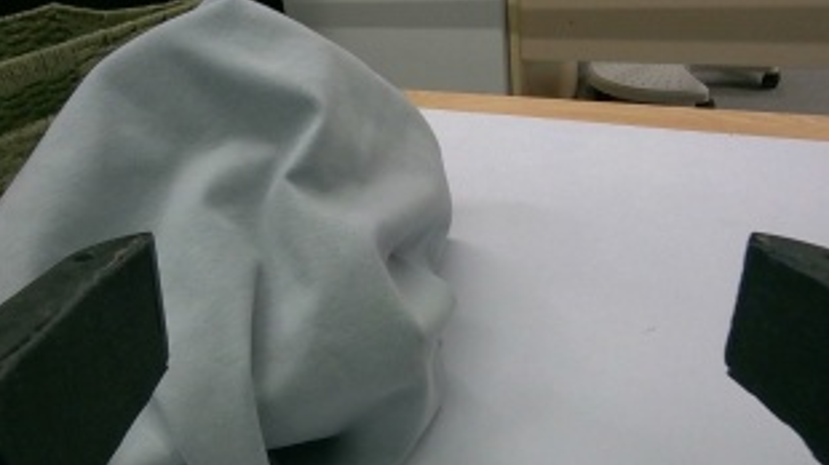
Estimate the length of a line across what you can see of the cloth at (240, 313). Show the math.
Physical size ≈ 16.2 cm
Opposite edges: (32, 158), (413, 443)
Size in pixels = √((413 - 32)² + (443 - 158)²) = 476 px
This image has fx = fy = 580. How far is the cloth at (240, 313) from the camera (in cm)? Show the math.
Depth = focal length · physical size / size in pixels = 580 · 16.2 / 476 = 19.7 cm
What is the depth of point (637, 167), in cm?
38.2
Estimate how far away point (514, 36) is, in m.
1.539
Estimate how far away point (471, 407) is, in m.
0.234
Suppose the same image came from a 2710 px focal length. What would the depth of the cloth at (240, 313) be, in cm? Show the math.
Depth = focal length · physical size / size in pixels = 2710 · 16.2 / 476 = 92.2 cm
